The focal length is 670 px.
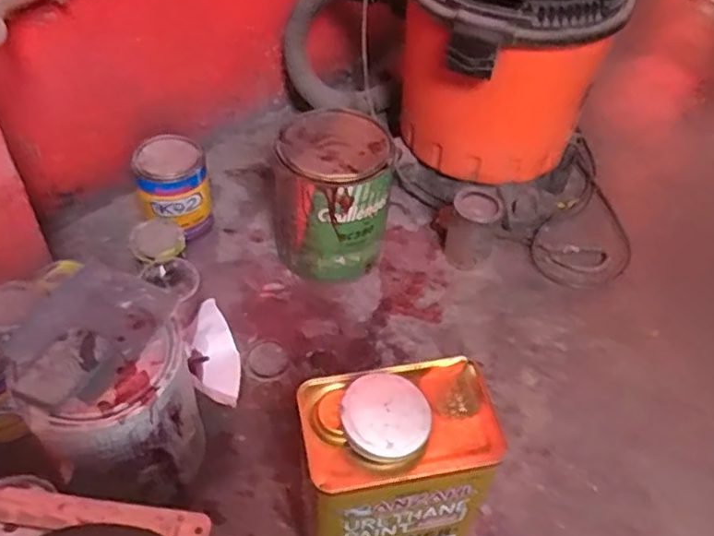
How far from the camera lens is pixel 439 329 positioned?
3.142ft

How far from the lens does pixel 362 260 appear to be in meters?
0.970

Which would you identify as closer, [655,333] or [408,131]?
[655,333]

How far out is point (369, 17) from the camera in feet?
3.604

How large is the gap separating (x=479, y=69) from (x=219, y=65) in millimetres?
442

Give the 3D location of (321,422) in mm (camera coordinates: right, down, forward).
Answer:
(-30, 132, 571)

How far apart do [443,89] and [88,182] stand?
569 millimetres

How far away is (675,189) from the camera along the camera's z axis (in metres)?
1.243

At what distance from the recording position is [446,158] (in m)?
1.090

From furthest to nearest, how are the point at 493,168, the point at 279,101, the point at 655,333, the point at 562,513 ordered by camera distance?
the point at 279,101 → the point at 493,168 → the point at 655,333 → the point at 562,513

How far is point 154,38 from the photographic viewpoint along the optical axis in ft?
3.212

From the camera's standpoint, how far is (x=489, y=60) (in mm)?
881

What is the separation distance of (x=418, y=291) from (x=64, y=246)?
561 millimetres

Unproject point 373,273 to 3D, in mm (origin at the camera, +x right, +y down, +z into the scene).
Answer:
(24, 8, 1011)

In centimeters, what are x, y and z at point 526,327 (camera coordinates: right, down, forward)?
(24.4, 8.5, 97.1)

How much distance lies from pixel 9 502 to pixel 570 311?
2.503 feet

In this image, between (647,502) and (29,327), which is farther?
(647,502)

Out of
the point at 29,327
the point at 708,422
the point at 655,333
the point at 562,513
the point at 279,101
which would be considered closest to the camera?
the point at 29,327

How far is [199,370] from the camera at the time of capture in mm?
877

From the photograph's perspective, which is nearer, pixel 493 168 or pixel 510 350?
pixel 510 350

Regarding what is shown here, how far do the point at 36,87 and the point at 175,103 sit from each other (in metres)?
0.249

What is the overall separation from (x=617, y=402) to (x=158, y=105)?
31.92 inches

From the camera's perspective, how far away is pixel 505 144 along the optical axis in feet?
3.465
